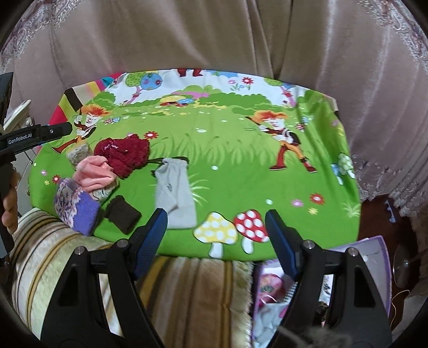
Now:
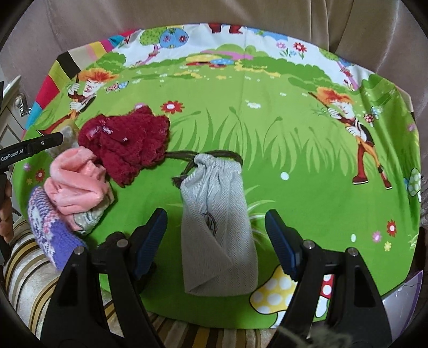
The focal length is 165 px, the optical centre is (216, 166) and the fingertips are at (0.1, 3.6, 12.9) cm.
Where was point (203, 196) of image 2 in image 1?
[166, 177]
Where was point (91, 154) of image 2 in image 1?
[105, 158]
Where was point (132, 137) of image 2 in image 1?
[129, 150]
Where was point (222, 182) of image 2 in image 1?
[176, 169]
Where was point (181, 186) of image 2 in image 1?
[155, 172]
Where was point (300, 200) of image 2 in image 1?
[224, 179]
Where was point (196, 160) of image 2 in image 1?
[163, 161]
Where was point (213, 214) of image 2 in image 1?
[171, 185]
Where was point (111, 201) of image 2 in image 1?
[117, 185]
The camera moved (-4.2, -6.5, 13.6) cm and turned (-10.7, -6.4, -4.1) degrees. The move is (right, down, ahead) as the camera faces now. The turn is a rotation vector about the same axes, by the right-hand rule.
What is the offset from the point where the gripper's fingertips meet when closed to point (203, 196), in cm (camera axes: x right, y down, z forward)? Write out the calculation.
Match in image 1: (166, 177)
Lens distortion: small
Corrected for the turn = (166, 177) rotated by (10.7, 6.4, 4.1) degrees = (186, 143)
Disparity in y = 143 - 196 = -53 px
Pixels from centre = 143 - 166 = -23 px
Depth = (focal length * move down - pixels from centre * move ahead) / disparity = (165 * (-6.5) - (-23) * 13.6) / (-53) = (-1072.5 - (-312.8)) / (-53) = -759.7 / (-53) = 14.3 cm
Right of the camera = (x - centre x) * depth / focal length = (203 - 216) * 14.3 / 165 = -1.1 cm
Down from the camera = (y - centre y) * depth / focal length = (196 - 166) * 14.3 / 165 = 2.6 cm
From the fingertips = (right, down, depth) - fingertips = (-1.1, 2.6, 14.3) - (0.1, 3.6, 12.9) = (-1.2, -1.0, 1.4) cm
If I closed now, would that point be between the fingertips? no
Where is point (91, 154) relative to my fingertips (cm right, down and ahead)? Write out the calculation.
Match in image 1: (105, 158)
Lens distortion: too large to triangulate
Depth by eye ~ 13.9 cm
Right of the camera ~ -13.4 cm
Down from the camera ~ -1.3 cm
From the fingertips = (right, down, depth) - fingertips = (-13.4, -1.3, 13.9) - (0.1, 3.6, 12.9) = (-13.5, -4.9, 1.0) cm
If I closed now, would that point be between the fingertips? no
